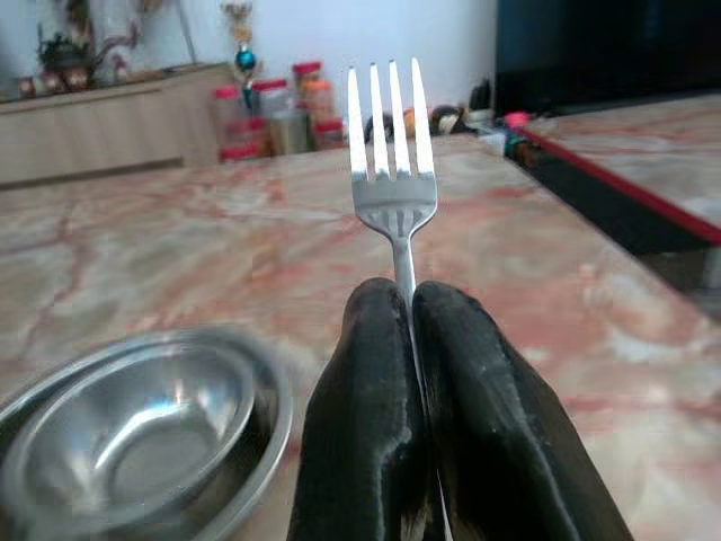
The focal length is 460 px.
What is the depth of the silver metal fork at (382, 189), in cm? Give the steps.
Real span ≈ 2.3 cm
Endpoints: (352, 193), (435, 183)
Span in the image = √((435 - 352)² + (193 - 183)²) = 84 px
Distance from the camera = focal length · real span / span in the image = 460 · 2.3 / 84 = 12.6 cm
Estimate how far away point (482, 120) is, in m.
1.098
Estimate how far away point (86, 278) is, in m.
0.420
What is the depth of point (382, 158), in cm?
12.8
